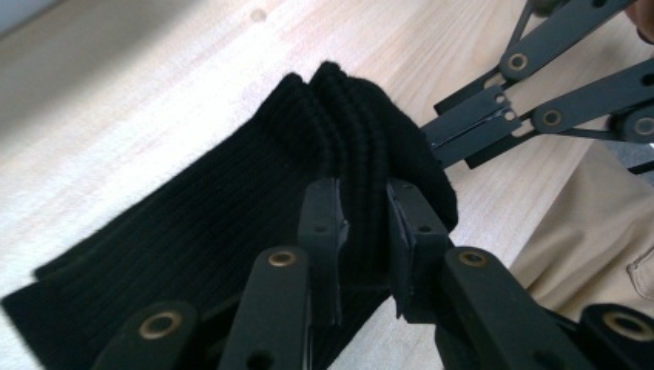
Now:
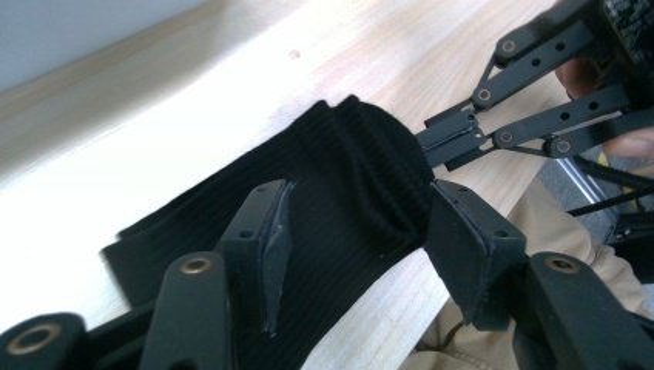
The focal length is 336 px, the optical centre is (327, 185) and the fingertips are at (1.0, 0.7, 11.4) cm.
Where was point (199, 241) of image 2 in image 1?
[156, 262]
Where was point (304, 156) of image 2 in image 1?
[277, 150]
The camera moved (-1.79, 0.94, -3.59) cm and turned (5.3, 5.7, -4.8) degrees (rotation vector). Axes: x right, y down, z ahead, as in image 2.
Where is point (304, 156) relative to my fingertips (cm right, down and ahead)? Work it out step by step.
Same point in image 1: (277, 150)
Lens distortion: small
Corrected for the turn = (277, 150) rotated by (-5.3, -5.7, 4.8) degrees = (244, 175)
Parallax in x = 244 - 304 = -60 px
Pixels from centre = 244 - 327 = -83 px
Depth = (focal length * move right - pixels from centre * move ahead) / parallax = (336 * (-1.79) - (-83) * (-3.59)) / (-60) = (-601.44 - 297.97) / (-60) = -899.41 / (-60) = 15.0 cm
Right of the camera = (x - centre x) * depth / focal length = (304 - 327) * 15.0 / 336 = -1.0 cm
Down from the camera = (y - centre y) * depth / focal length = (156 - 185) * 15.0 / 336 = -1.3 cm
From the fingertips = (right, down, depth) - fingertips = (-1.0, -1.3, 15.0) - (1.0, 0.7, 11.4) = (-2.0, -2.0, 3.6) cm
Between the fingers? no
